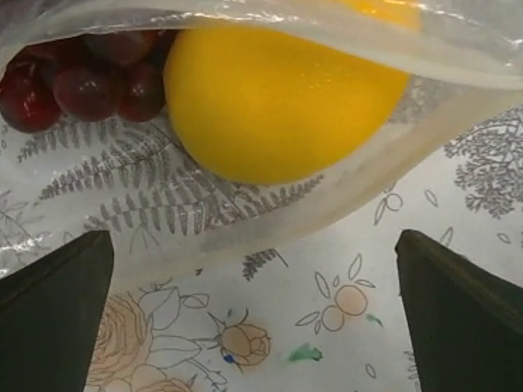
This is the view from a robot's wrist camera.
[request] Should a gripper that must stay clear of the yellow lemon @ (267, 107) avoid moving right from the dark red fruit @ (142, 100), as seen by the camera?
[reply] yes
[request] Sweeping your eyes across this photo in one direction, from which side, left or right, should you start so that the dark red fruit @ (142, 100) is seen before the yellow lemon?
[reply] left
